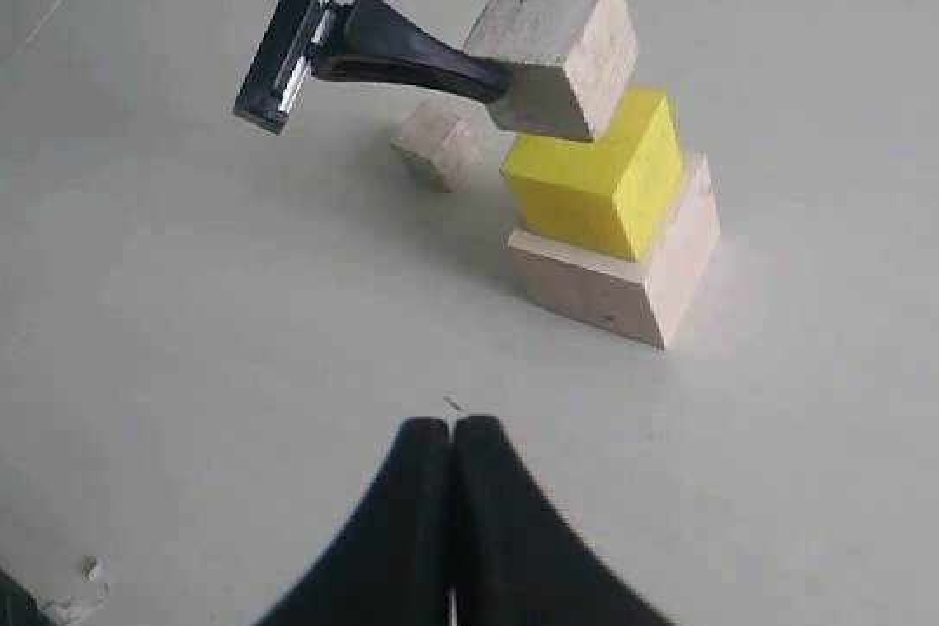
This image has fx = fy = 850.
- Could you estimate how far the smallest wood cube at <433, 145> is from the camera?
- 57.1 centimeters from the camera.
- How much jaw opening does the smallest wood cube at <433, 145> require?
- About 5.4 centimeters.
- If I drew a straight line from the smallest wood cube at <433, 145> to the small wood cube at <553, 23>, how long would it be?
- About 24.8 centimeters apart.
